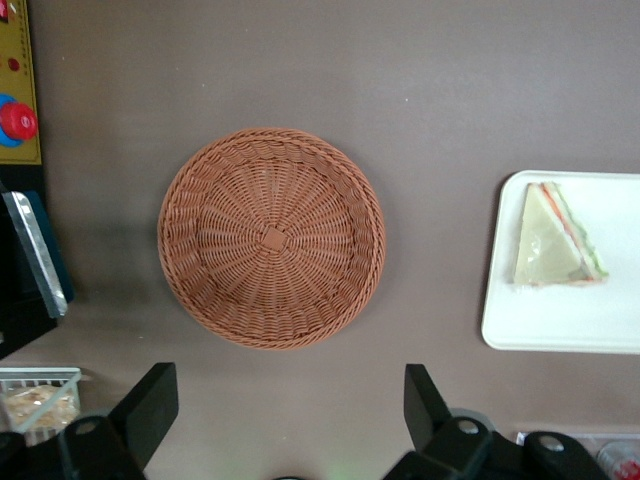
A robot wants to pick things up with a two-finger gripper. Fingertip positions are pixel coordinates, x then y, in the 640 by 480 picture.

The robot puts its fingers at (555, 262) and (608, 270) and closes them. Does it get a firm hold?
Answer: Yes

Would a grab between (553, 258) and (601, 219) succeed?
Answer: No

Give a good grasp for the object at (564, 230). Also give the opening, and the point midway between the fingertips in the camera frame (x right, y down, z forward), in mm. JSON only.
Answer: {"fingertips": [[557, 287], [605, 247]], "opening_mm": 74, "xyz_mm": [322, 28, 480]}

